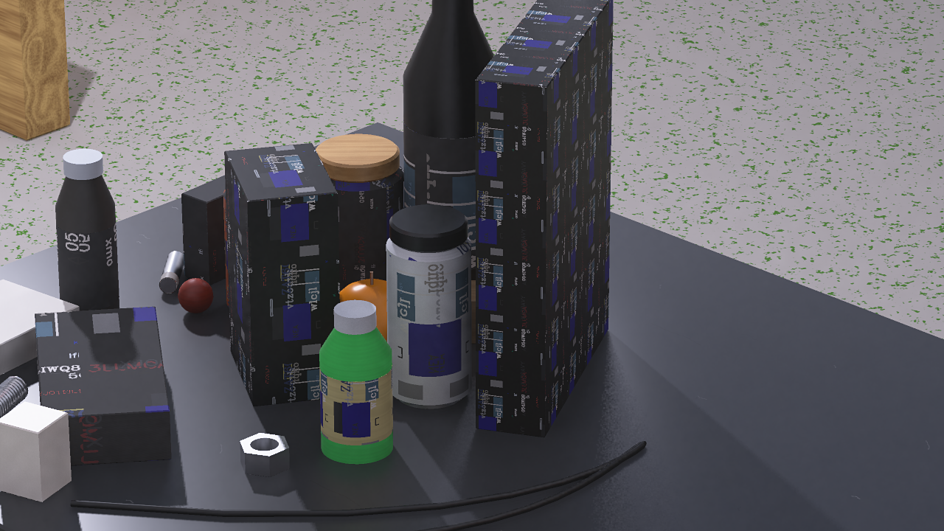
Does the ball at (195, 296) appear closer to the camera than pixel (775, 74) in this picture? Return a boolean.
true

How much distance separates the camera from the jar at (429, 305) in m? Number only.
2.74

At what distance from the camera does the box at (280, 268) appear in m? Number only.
2.74

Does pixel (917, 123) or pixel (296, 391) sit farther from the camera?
pixel (917, 123)

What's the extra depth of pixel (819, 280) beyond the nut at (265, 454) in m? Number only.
2.17

